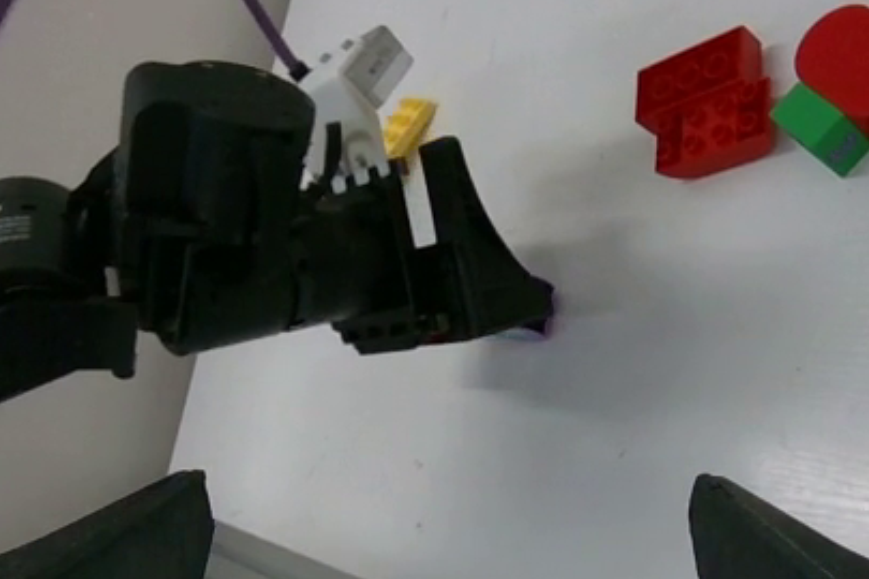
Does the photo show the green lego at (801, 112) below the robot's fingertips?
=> no
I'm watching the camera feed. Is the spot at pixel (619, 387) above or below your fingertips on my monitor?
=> above
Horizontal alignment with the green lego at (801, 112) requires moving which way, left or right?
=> right
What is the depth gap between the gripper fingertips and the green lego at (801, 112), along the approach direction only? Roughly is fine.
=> 24cm
